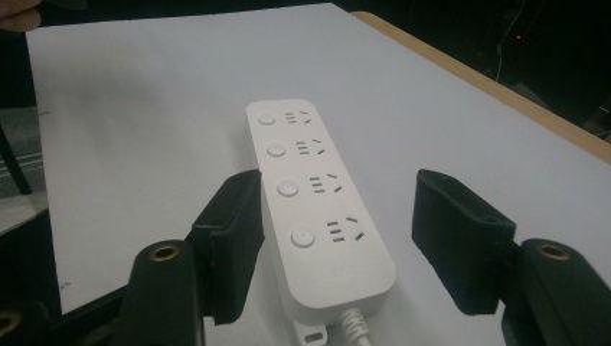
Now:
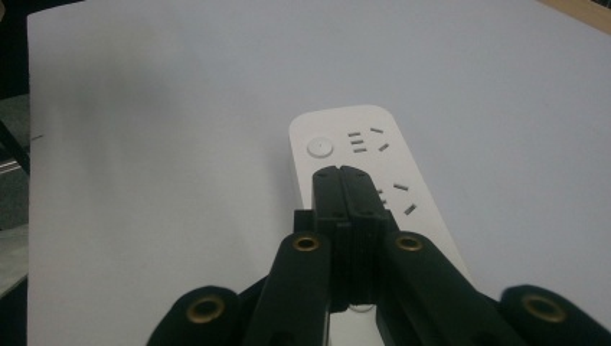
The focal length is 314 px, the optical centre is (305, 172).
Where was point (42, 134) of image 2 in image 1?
[48, 112]
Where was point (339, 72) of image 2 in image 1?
[282, 87]
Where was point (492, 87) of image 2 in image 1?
[386, 101]
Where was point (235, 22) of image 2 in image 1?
[204, 50]
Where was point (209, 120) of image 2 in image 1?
[185, 110]
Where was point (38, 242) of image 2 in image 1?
[53, 177]
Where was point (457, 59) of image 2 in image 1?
[365, 84]
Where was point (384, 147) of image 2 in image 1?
[307, 121]
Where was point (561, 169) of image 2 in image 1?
[423, 147]
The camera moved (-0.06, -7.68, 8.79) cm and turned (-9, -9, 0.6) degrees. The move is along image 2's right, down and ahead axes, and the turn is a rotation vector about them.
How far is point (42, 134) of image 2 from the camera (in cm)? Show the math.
In image 1: (48, 112)
Lens distortion: small
Corrected for the turn = (48, 112) rotated by (9, 9, -0.6) degrees = (113, 71)
Disparity in x = 113 - 42 = 71 px
Pixels from centre = 113 - 305 = -192 px
Depth = (focal length × move right - pixels from centre × move ahead) / disparity = (314 × (-0.06) - (-192) × 8.79) / 71 = (-18.84 - (-1687.68)) / 71 = 1668.84 / 71 = 23.5 cm
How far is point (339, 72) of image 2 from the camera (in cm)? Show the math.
In image 1: (282, 87)
Lens distortion: small
Corrected for the turn = (282, 87) rotated by (9, 9, -0.6) degrees = (330, 31)
Disparity in y = 31 - 72 = -41 px
Pixels from centre = 31 - 172 = -141 px
Depth = (focal length × move down - pixels from centre × move ahead) / disparity = (314 × (-7.68) - (-141) × 8.79) / (-41) = (-2411.52 - (-1239.39)) / (-41) = -1172.13 / (-41) = 28.6 cm
